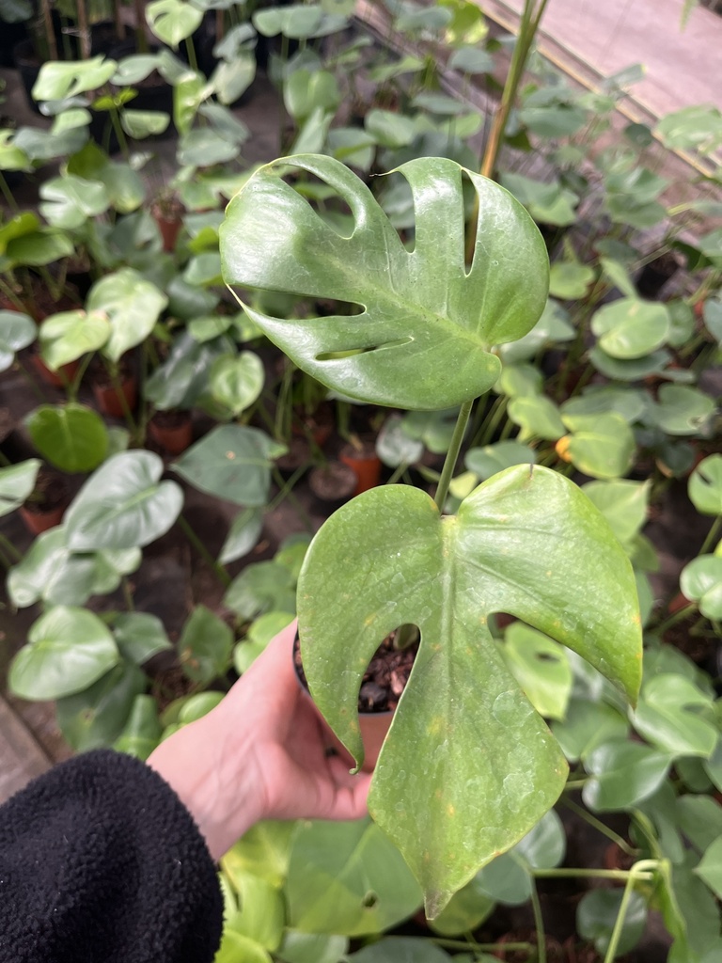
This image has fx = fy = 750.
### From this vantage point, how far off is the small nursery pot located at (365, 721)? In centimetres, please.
49.1

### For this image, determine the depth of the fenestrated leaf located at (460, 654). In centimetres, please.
34.7

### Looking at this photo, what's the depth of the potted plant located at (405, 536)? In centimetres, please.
35.2

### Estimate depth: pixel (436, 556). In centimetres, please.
36.0

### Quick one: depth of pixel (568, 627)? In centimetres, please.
33.2

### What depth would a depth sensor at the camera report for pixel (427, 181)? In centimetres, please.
36.6

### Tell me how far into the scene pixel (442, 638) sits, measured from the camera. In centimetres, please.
34.8

